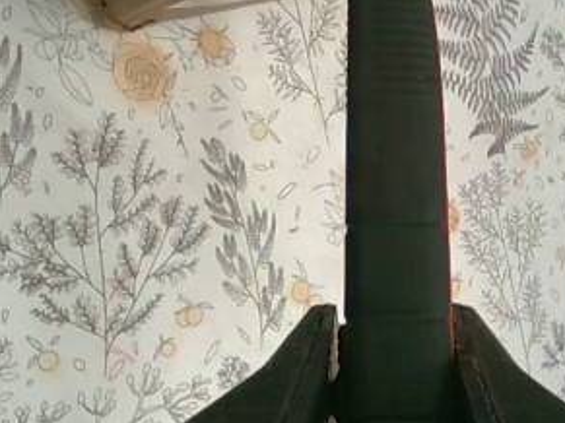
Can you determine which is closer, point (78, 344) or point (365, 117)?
point (365, 117)

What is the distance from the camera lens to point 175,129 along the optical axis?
38.1cm

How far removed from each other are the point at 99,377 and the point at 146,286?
0.05m

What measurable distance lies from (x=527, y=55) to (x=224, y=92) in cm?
21.2

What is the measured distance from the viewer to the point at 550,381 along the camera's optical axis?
510 millimetres

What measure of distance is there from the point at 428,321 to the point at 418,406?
13 millimetres

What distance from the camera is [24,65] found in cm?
35.0

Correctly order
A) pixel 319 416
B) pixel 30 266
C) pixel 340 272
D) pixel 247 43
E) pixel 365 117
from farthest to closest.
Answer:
1. pixel 340 272
2. pixel 247 43
3. pixel 30 266
4. pixel 365 117
5. pixel 319 416

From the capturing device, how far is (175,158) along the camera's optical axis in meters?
0.38

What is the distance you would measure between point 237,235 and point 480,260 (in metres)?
0.17

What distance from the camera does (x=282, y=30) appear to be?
0.40 meters

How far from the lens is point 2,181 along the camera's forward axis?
0.35m

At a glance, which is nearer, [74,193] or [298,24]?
[74,193]

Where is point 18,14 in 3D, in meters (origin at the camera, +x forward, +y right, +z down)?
(0.347, -0.111, -0.084)

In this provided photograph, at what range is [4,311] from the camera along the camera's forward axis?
35.2 cm

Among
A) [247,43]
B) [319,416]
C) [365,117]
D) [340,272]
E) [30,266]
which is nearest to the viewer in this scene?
[319,416]

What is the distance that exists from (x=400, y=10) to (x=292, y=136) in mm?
276

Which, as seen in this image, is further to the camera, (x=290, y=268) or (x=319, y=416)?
(x=290, y=268)

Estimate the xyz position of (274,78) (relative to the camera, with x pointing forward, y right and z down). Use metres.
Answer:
(0.403, -0.003, -0.069)

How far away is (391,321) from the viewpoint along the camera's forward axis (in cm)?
11.2

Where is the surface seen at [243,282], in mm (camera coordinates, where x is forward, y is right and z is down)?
(402, -19, 37)

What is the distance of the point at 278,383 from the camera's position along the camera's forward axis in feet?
0.34
